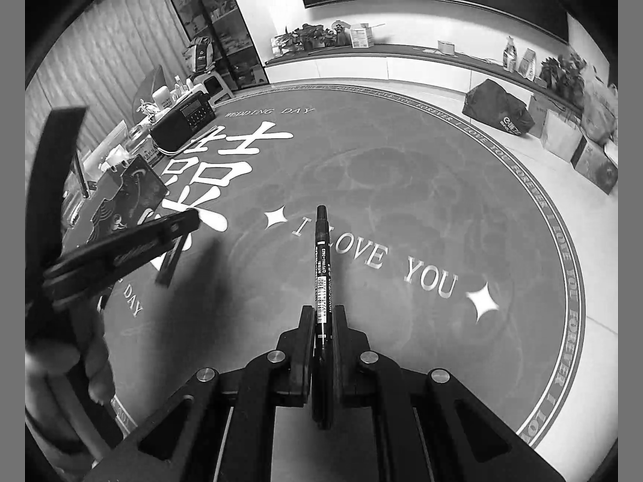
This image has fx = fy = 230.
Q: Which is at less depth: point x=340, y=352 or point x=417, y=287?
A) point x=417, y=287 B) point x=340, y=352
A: B
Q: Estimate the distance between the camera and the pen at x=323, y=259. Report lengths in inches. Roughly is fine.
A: 5 inches
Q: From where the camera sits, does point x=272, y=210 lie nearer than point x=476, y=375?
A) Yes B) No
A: B
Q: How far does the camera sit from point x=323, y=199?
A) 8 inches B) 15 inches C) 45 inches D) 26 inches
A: A
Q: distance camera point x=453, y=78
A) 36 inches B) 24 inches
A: A
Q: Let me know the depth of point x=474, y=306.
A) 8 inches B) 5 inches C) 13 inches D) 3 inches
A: B
